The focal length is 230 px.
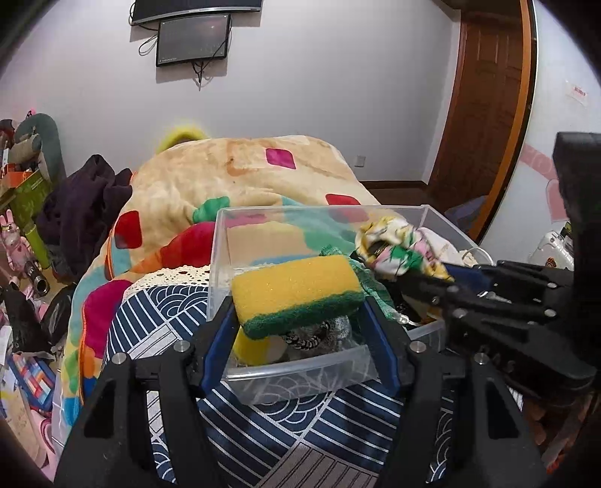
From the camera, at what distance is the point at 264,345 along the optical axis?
0.134 metres

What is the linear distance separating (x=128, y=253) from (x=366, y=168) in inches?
69.39

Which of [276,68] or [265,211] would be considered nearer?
[265,211]

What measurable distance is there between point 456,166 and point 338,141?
3.677ft

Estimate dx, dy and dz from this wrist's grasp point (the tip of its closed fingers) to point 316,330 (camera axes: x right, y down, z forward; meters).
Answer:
(0.010, 0.025, 0.019)

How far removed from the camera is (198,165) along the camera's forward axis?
1.798 feet

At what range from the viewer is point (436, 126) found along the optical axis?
1708 millimetres

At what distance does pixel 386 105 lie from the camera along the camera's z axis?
4.733 ft

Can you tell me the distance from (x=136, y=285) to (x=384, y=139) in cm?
188.2

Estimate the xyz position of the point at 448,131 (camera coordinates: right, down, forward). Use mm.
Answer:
(1339, -1016, 1607)

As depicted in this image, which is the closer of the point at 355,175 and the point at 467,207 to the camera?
the point at 467,207

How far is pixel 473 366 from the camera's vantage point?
0.183 ft

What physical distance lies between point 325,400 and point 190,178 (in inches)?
21.85

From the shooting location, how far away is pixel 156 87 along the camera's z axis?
2.846 feet

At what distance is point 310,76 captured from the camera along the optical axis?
3.779 feet

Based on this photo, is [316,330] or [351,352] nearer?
[351,352]

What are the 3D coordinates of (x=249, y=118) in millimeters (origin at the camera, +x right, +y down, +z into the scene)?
(-308, -752, 1219)

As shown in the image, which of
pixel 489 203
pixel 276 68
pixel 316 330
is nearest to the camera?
pixel 316 330

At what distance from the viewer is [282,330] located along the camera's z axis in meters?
0.102

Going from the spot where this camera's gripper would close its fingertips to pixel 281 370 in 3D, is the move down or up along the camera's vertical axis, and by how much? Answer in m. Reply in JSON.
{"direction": "down", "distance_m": 0.022}

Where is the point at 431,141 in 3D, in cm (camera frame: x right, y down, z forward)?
(124.0, -97.6, 180.4)

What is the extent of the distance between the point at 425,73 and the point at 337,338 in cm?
213.5

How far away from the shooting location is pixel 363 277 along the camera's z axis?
15.9cm

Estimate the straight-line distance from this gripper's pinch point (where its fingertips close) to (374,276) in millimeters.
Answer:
59

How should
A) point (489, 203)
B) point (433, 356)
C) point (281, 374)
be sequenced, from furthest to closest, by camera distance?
point (489, 203) → point (281, 374) → point (433, 356)

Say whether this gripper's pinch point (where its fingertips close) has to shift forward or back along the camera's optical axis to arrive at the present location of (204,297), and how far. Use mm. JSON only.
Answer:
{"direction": "forward", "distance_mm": 76}

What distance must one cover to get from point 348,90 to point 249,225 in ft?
4.953
